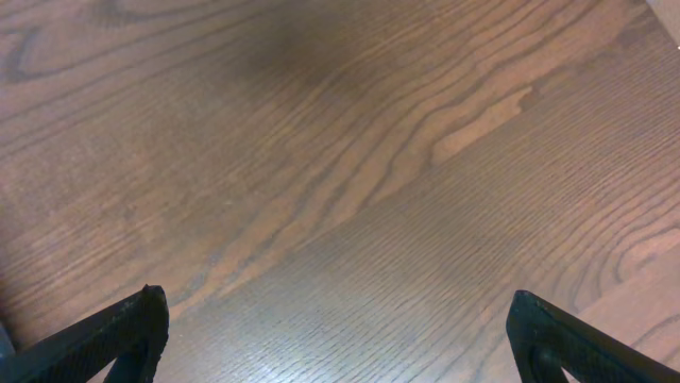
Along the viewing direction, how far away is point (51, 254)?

approx. 28.5cm

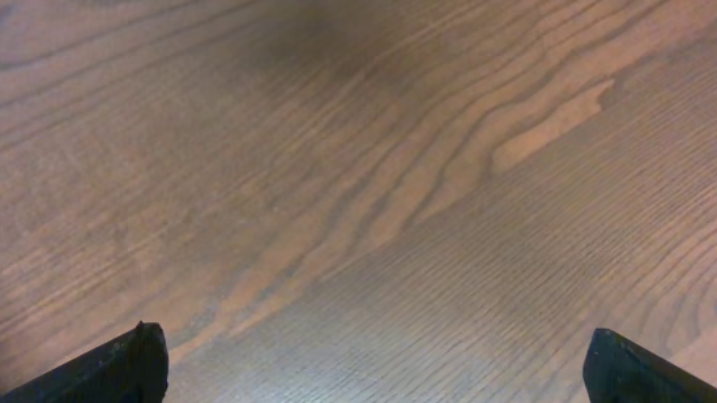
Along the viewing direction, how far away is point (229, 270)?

approx. 29.8cm

